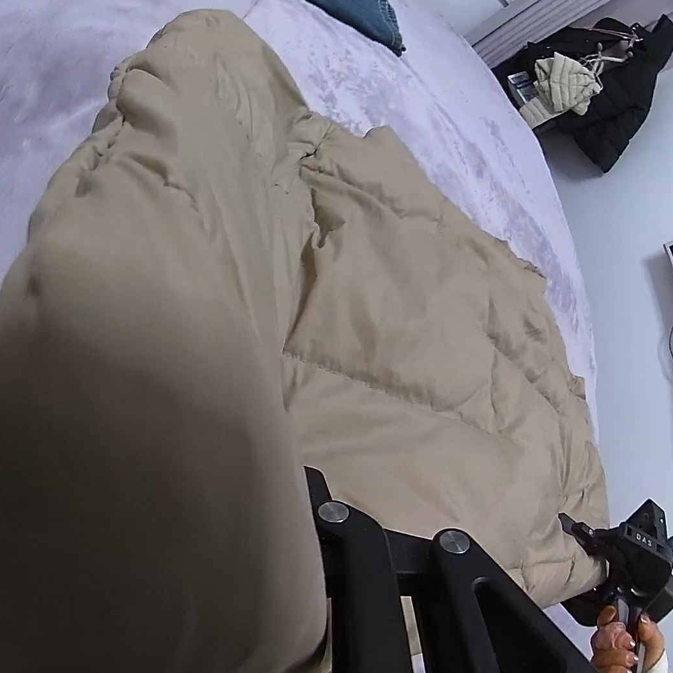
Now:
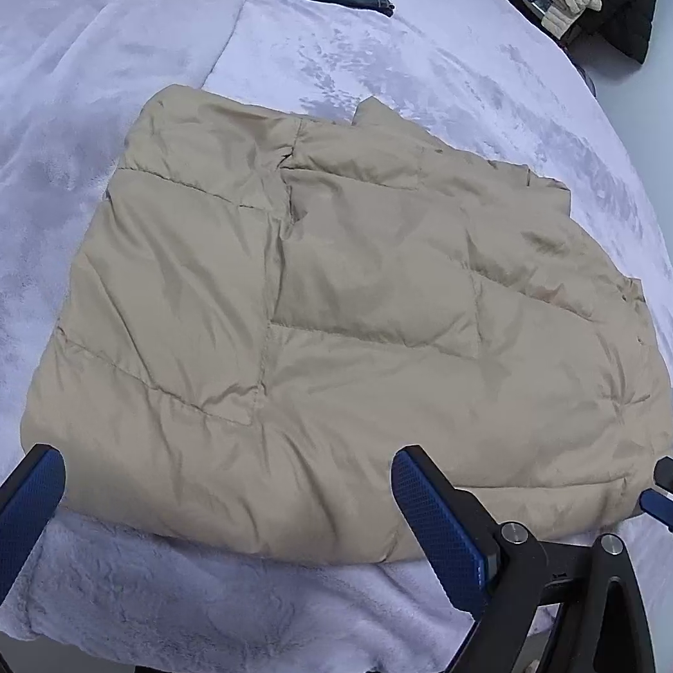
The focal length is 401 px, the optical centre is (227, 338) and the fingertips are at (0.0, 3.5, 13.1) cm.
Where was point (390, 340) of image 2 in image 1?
[418, 400]
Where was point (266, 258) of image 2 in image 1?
[295, 265]
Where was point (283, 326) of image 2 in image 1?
[299, 360]
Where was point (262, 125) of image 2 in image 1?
[294, 110]
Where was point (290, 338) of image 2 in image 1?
[308, 378]
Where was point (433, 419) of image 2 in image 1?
[469, 499]
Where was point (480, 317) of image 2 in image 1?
[495, 389]
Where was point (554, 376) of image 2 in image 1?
[546, 461]
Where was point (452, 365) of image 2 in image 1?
[475, 438]
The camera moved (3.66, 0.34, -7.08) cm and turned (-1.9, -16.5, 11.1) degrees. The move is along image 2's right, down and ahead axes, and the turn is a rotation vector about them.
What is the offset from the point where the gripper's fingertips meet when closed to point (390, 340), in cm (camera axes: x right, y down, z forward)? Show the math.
Same point in image 1: (418, 400)
Lens distortion: large, but it mostly cancels out here
Without the rotation = (418, 400) rotated by (1.9, 16.5, -11.1) degrees = (596, 340)
Shift in x = 596 - 390 = 206 px
Pixels from centre = 596 - 227 = 369 px
Depth = (focal length · move right - pixels from centre · move ahead) / shift = (401 · 3.66 - 369 · (-7.08)) / 206 = (1467.66 - (-2612.52)) / 206 = 4080.18 / 206 = 19.8 cm
Right of the camera ≈ 8.5 cm
Down from the camera ≈ 0.1 cm
Offset = (right, down, depth) - fingertips = (8.5, 0.1, 19.8) - (0.0, 3.5, 13.1) = (8.5, -3.4, 6.7) cm
Between the fingers? no
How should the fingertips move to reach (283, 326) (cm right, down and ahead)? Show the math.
Same point in image 1: (299, 360)
Lens distortion: small
Without the rotation = (299, 360) rotated by (1.9, 16.5, -11.1) degrees = (430, 321)
Shift in x = 430 - 283 = 147 px
Pixels from centre = 430 - 227 = 203 px
Depth = (focal length · move right - pixels from centre · move ahead) / shift = (401 · 3.66 - 203 · (-7.08)) / 147 = (1467.66 - (-1437.24)) / 147 = 2904.9 / 147 = 19.8 cm
Right of the camera = (x - centre x) · depth / focal length = (283 - 227) · 19.8 / 401 = 2.8 cm
Down from the camera = (y - centre y) · depth / focal length = (326 - 338) · 19.8 / 401 = -0.6 cm
Offset = (right, down, depth) - fingertips = (2.8, -0.6, 19.8) - (0.0, 3.5, 13.1) = (2.8, -4.1, 6.7) cm
Between the fingers? no
